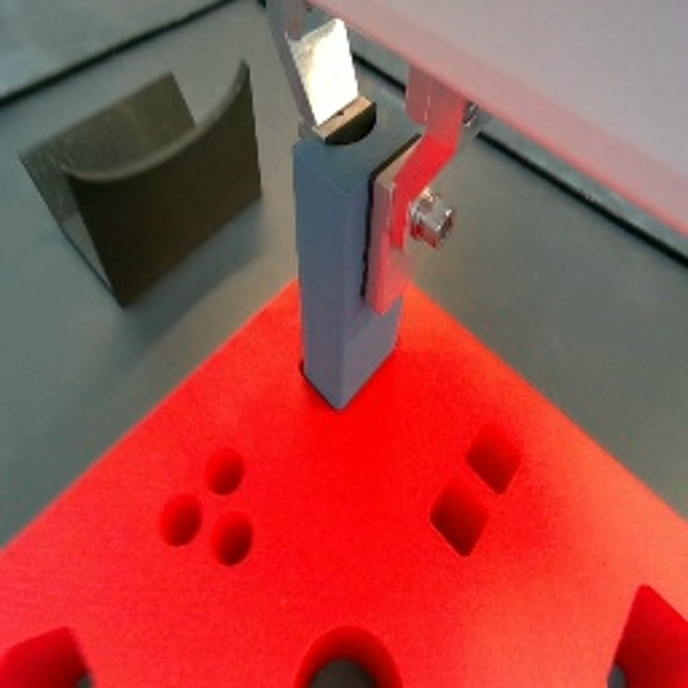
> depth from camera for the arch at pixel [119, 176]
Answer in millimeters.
228 mm.
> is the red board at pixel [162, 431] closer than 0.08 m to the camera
No.
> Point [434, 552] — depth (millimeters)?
150 mm.
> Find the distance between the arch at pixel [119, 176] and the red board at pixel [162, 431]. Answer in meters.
0.121 m.
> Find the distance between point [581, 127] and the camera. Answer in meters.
0.061 m.
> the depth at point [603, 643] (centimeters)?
13.7 cm.
